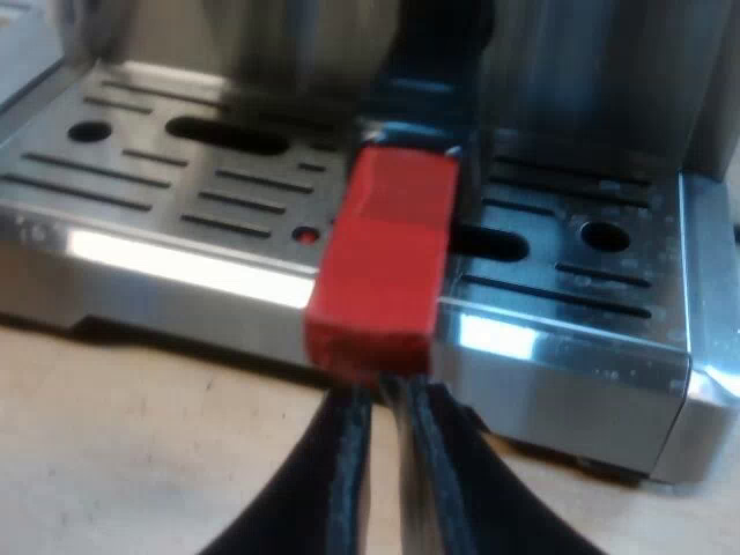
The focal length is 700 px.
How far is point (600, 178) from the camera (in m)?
0.304
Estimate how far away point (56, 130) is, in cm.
31.3
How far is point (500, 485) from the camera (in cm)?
8.3
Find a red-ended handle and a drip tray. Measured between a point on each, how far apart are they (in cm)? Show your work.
Red-ended handle: pixel (371, 315), depth ≈ 11.4 cm
Drip tray: pixel (170, 199), depth ≈ 28.2 cm
Offset across the image ≈ 9.1 cm
Depth offset = 28.2 − 11.4 = 16.8 cm
Straight-line distance = √(offset across the image² + depth offset²) = √(9.1² + 16.8²) = 19.1 cm
